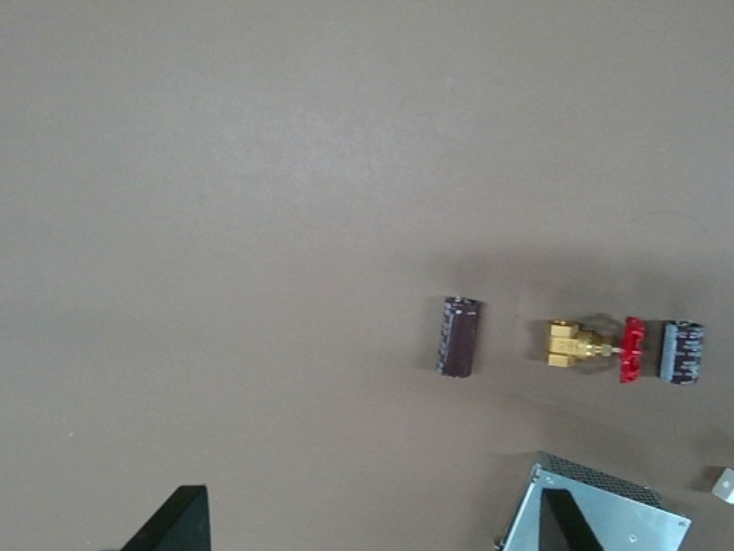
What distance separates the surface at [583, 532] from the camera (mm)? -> It's 117 millimetres away.
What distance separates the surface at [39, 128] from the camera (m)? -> I'd say 0.509 metres.
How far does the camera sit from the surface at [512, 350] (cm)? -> 46.6 centimetres or so.
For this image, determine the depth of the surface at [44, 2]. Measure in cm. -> It's 49.5 centimetres away.
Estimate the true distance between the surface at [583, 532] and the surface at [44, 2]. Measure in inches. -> Close to 22.2 inches.
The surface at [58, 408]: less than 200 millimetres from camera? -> no
